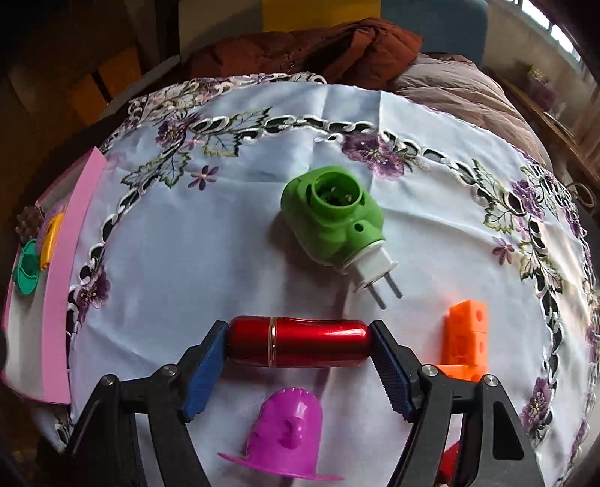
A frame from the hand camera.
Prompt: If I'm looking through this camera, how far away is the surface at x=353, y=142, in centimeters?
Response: The depth is 18.8cm.

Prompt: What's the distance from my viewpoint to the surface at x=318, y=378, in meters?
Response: Estimated at 0.115m.

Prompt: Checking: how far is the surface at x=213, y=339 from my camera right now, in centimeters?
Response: 9.4cm or so.

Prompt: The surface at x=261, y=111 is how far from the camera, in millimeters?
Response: Close to 213mm.

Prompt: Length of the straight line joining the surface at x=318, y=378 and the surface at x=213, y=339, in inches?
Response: Somewhere around 2.4in.

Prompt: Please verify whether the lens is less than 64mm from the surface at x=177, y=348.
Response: Nope

